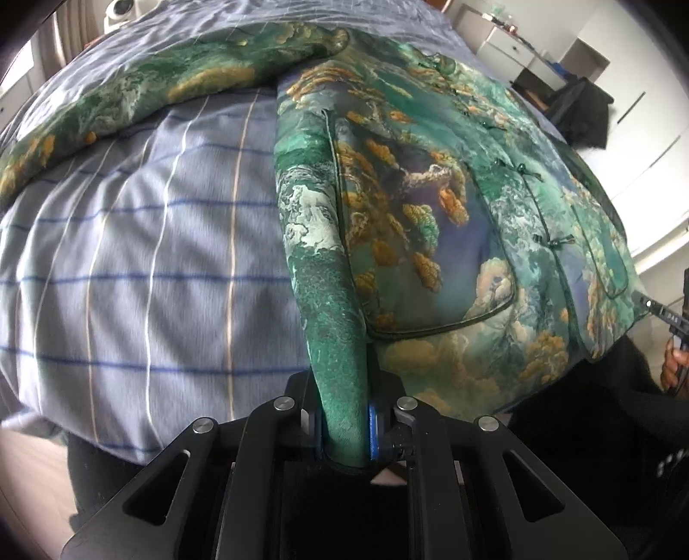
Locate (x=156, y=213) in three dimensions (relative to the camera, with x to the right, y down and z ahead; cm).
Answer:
(-11.9, -4.7, 13.6)

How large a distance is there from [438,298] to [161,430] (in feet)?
0.569

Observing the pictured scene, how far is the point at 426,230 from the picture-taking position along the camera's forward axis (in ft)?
0.523

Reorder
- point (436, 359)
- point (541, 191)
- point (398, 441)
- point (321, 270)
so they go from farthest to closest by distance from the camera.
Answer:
point (541, 191) > point (436, 359) > point (321, 270) > point (398, 441)

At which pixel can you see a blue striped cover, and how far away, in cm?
(128, 258), 12.2 cm

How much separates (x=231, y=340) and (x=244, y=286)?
30 millimetres

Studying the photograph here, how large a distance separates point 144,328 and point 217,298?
0.047 m

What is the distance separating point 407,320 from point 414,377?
0.031 meters

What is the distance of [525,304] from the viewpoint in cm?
17.1

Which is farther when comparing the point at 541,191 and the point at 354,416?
the point at 541,191

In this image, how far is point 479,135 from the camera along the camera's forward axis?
238 mm

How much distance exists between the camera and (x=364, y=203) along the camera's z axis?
0.146m

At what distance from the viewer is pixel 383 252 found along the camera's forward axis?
14.4cm

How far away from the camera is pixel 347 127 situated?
163 millimetres

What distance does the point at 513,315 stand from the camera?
0.165 m

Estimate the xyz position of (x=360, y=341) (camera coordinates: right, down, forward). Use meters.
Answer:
(0.006, 0.019, 0.096)

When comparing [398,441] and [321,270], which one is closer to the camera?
[398,441]

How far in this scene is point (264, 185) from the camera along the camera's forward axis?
0.161 meters
